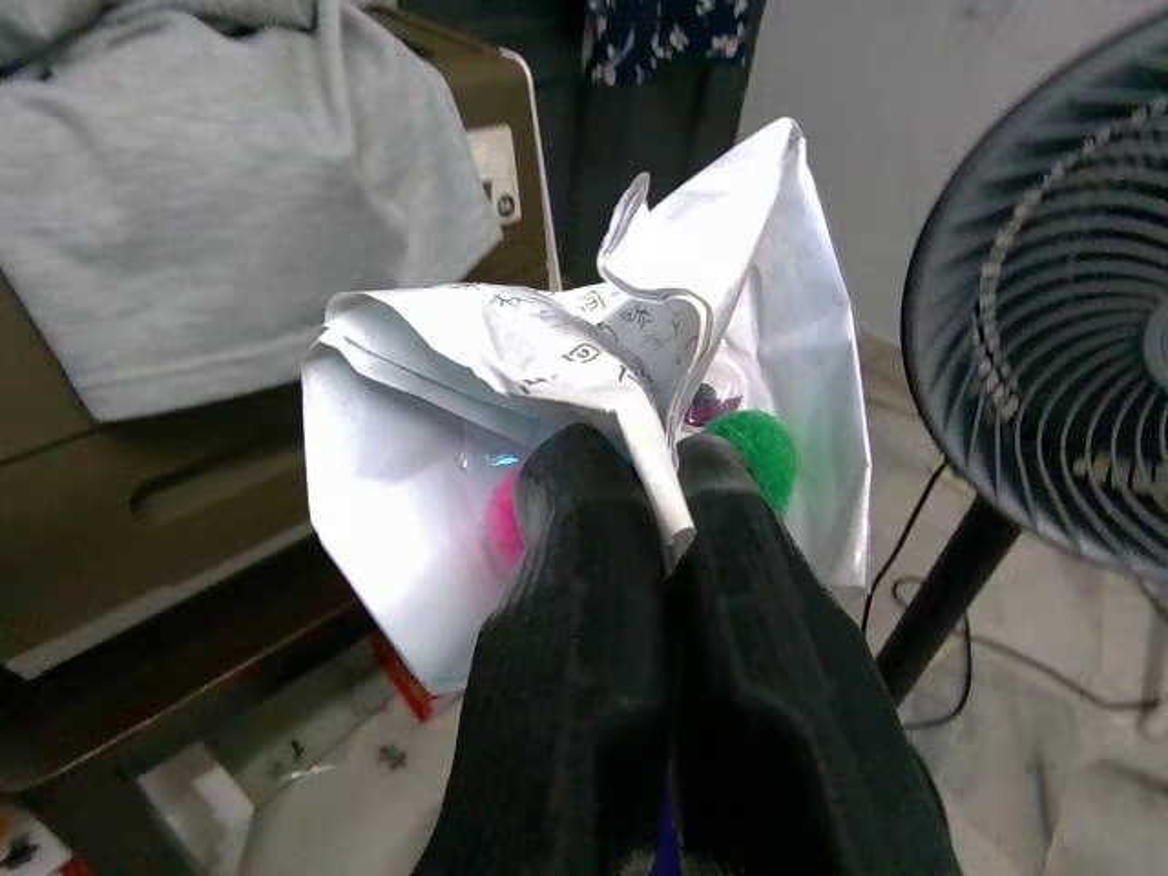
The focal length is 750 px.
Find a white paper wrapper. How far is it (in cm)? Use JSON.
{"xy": [435, 382], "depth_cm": 11.1}
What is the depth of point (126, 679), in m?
0.414
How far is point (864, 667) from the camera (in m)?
0.063
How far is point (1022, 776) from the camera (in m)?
0.867
